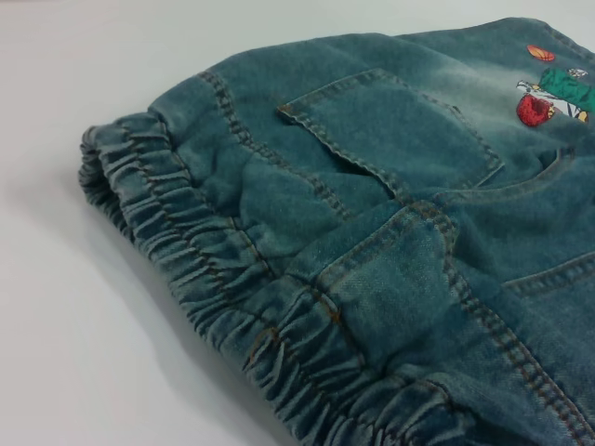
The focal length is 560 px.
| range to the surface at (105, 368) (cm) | 21.1 |
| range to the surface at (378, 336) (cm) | 22.7 |
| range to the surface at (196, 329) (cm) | 22.2 |
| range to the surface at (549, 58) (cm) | 52.4 |
